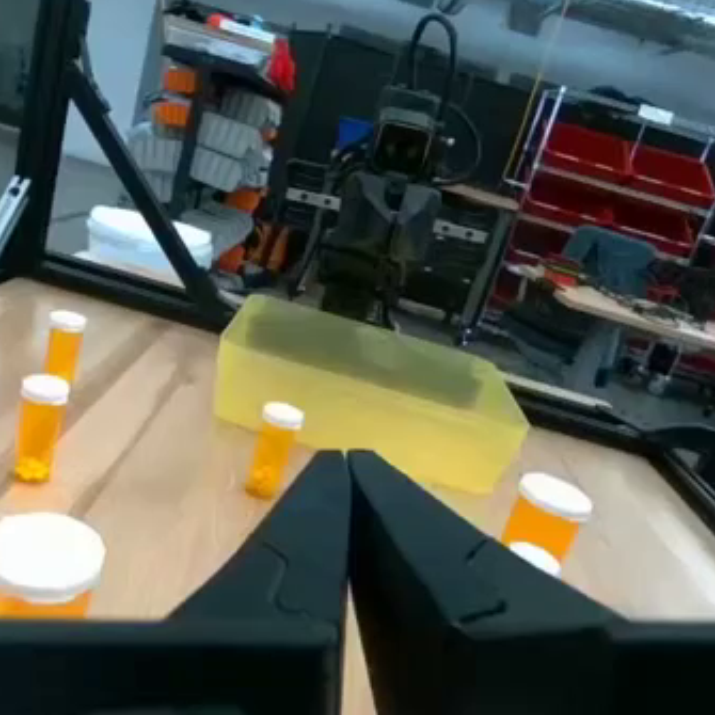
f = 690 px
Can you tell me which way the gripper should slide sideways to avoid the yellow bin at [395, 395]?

Left

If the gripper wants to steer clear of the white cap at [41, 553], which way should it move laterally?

Right

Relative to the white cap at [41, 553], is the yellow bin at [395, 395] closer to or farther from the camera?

Farther

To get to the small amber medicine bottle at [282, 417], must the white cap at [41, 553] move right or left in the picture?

Right

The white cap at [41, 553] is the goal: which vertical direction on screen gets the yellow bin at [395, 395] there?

Down

